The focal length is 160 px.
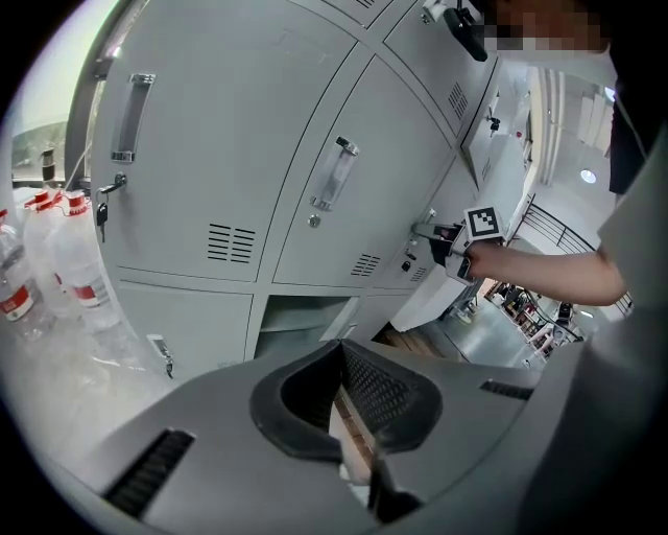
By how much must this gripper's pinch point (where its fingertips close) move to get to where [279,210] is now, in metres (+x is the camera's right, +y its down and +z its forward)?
(-0.089, -0.135, 0.107)

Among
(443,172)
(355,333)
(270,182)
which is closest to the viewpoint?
(270,182)

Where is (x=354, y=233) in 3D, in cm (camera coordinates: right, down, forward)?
(3.8, -6.4, 30.3)

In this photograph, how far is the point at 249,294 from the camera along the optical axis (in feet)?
0.932

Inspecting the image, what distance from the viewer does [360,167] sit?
0.736 feet

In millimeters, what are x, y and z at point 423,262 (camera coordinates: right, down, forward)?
(307, -11, 505)

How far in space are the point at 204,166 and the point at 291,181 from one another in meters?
0.115

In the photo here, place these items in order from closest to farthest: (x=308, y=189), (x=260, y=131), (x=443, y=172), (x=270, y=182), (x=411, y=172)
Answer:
1. (x=260, y=131)
2. (x=270, y=182)
3. (x=308, y=189)
4. (x=411, y=172)
5. (x=443, y=172)

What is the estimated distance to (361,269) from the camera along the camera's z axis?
0.380 metres

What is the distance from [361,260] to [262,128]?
30.6 cm

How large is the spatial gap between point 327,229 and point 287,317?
387 mm

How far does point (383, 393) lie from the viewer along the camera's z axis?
64mm

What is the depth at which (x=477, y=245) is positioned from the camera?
9.59 inches

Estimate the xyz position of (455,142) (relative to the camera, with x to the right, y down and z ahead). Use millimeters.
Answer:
(277, -283, 252)

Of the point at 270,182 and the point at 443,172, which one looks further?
the point at 443,172

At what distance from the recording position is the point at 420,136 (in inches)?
8.67

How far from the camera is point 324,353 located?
0.087 m

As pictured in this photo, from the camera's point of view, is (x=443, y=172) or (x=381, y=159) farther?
(x=443, y=172)

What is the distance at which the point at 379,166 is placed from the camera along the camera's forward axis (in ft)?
0.771

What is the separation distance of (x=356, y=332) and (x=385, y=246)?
0.419m

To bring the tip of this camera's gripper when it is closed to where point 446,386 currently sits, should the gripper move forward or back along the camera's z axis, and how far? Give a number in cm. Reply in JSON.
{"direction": "back", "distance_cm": 6.1}

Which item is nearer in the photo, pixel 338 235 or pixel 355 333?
pixel 338 235

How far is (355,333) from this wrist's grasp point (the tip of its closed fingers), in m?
0.573

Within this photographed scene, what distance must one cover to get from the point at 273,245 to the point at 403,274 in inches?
16.15

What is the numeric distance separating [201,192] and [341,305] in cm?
45.4

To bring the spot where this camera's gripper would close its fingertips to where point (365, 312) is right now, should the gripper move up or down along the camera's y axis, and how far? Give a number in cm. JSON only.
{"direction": "down", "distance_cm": 11.4}

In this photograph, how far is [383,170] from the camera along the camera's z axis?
24.3cm
